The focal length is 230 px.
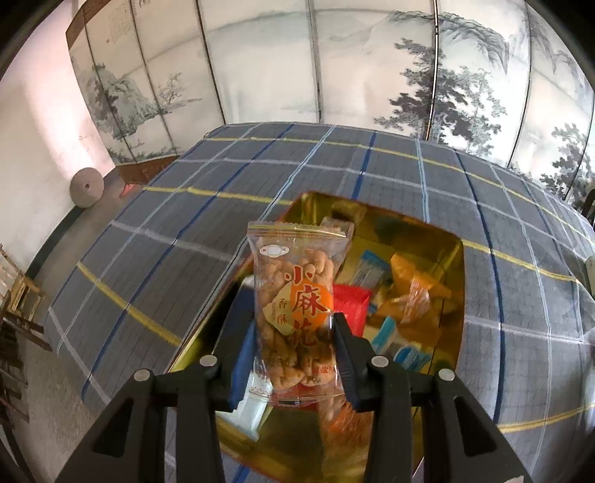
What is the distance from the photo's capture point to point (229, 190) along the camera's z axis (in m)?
0.345

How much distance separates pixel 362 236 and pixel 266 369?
190 mm

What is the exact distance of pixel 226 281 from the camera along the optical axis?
0.233 m

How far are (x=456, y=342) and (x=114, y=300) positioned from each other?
1.206 ft

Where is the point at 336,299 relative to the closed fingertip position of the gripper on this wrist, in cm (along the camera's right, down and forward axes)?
(3.5, 0.0, 4.7)

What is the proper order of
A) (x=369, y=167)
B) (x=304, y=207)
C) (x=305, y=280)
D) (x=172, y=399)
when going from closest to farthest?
(x=172, y=399) → (x=305, y=280) → (x=304, y=207) → (x=369, y=167)

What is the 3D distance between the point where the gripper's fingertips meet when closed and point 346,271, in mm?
111

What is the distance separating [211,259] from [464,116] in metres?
1.054

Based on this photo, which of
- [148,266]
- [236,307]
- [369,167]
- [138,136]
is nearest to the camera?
[236,307]

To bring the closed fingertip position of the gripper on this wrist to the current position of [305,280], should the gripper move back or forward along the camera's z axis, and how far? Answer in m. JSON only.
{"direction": "back", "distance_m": 0.023}

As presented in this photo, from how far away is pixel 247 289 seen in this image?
0.569ft

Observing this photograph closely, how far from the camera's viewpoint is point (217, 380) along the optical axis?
69mm

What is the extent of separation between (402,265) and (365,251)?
4.9 centimetres

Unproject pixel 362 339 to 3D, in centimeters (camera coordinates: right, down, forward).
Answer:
(2.9, 3.5, 8.9)

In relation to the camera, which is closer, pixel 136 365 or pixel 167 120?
pixel 136 365

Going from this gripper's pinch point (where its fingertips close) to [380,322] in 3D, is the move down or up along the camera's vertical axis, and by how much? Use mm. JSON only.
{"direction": "down", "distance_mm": 22}

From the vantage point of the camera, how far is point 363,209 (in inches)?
8.70

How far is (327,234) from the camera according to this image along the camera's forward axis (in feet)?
0.376

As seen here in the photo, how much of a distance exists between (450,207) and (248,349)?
331mm

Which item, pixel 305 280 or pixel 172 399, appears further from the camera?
pixel 305 280

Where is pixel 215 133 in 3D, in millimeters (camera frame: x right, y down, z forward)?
(-221, -351, 554)

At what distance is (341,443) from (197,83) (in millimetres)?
1362

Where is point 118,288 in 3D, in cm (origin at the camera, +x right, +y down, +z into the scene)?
(-23.6, 4.3, 24.1)

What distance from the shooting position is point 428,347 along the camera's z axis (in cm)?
16.5

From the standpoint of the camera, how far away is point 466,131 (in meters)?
0.655

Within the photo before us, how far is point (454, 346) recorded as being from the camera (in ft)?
0.407

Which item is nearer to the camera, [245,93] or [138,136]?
[245,93]
